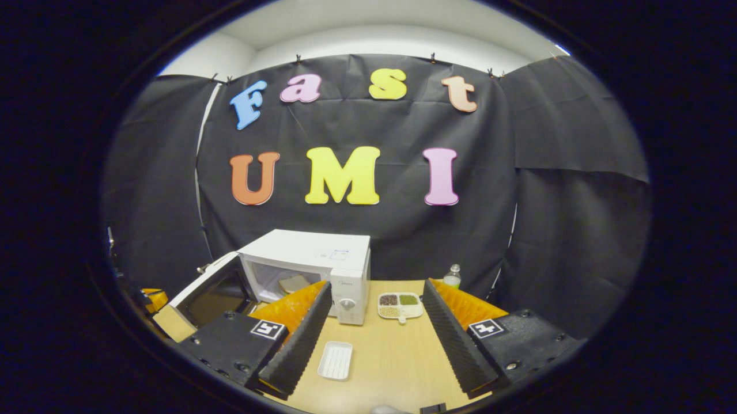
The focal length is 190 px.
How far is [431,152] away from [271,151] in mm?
768

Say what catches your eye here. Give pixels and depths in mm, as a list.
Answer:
- divided dish [400,304]: 570 mm

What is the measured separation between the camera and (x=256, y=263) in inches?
19.98

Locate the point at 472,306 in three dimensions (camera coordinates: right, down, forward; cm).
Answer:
(6.5, 7.0, 8.7)

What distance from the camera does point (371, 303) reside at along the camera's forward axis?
0.592 meters

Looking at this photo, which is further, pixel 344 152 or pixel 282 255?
pixel 344 152

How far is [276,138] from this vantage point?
2.569 feet

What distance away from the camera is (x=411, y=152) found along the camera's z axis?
2.682 feet

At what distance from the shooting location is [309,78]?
737mm

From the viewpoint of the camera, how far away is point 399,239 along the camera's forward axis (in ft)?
2.815

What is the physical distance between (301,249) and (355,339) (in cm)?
35.8

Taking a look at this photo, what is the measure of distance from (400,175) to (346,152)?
282mm

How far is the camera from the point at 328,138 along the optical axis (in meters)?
0.830

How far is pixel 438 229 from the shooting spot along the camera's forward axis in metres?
0.839

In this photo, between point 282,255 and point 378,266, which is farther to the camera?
point 378,266

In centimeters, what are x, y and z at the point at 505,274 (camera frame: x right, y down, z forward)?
(79.5, 43.9, 79.0)

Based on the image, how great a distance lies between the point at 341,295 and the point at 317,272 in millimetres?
96
